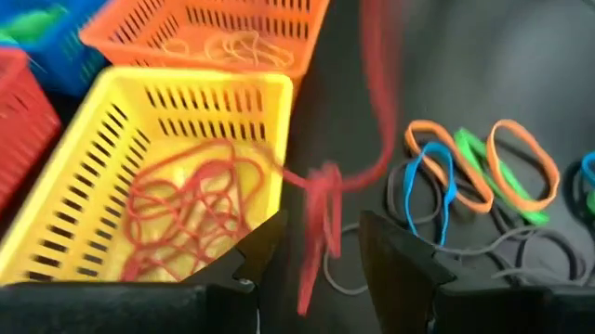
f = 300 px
Input: Considering only the image's vertical axis, to reach the orange basket at (133,27), which way does the yellow basket at (153,109) need to move?
Output: up
Input: Which way along the image's horizontal axis does the orange basket at (133,27) need to go to meet the red basket at (30,122)? Reply with left or right.
Output: left
Input: in the image, relative to the yellow basket at (153,109), is the red basket at (30,122) left or right?
Output: left
Input: Which way does the orange basket at (133,27) have to go in the picture to reach the red basket at (30,122)? Up or down?
Output: down
Input: Given the fingertips' 300 millimeters straight-line range, does the blue basket at (67,63) lie in range?
Output: Yes.
